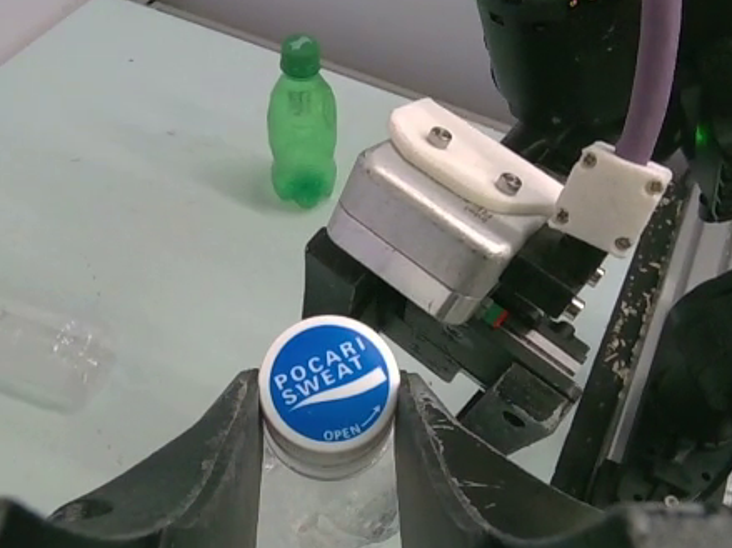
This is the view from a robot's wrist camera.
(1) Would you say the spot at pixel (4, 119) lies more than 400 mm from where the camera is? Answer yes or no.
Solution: Yes
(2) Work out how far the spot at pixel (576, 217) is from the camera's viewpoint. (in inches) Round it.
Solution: I'd say 6 in.
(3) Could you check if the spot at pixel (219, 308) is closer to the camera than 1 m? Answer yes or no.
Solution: Yes
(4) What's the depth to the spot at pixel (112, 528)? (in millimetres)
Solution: Somewhere near 65 mm.
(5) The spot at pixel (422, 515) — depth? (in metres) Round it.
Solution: I'd estimate 0.10 m.
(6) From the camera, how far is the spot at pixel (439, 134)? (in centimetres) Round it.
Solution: 16 cm.
